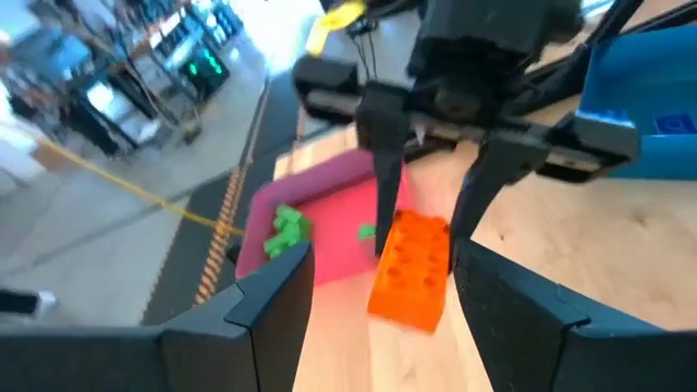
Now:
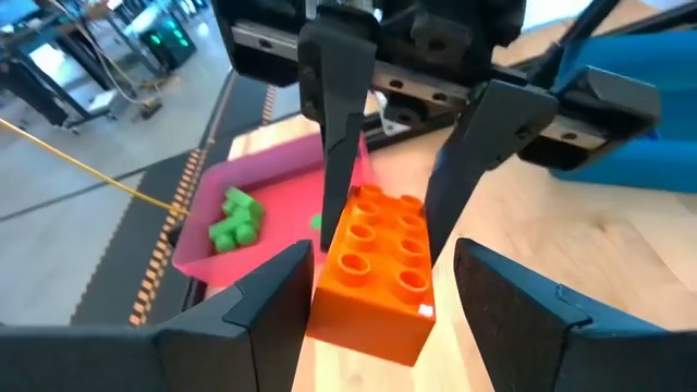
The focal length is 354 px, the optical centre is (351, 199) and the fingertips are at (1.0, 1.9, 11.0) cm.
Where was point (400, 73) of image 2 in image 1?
[431, 121]
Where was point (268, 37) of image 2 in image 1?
[331, 101]
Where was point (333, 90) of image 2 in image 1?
[381, 145]
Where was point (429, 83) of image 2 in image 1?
[454, 128]
